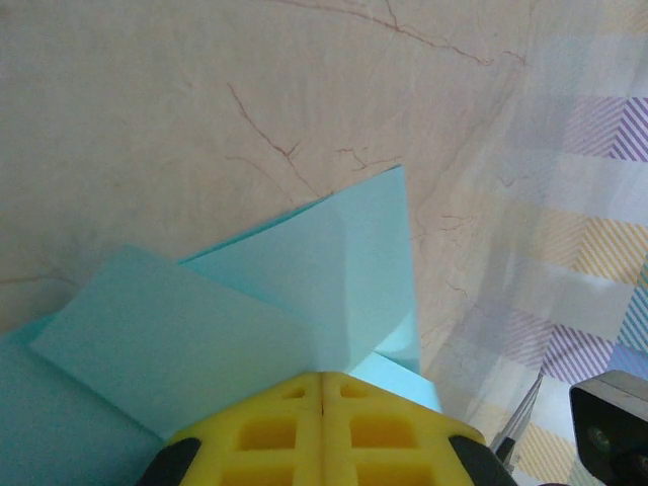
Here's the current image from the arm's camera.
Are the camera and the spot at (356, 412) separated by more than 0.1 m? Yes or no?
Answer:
no
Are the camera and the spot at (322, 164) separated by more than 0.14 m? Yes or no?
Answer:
no
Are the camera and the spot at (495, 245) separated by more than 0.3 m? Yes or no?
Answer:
no
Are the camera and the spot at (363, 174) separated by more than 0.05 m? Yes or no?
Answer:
yes
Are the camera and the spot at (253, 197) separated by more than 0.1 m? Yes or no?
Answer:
no
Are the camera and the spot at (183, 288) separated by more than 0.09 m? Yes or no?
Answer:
no
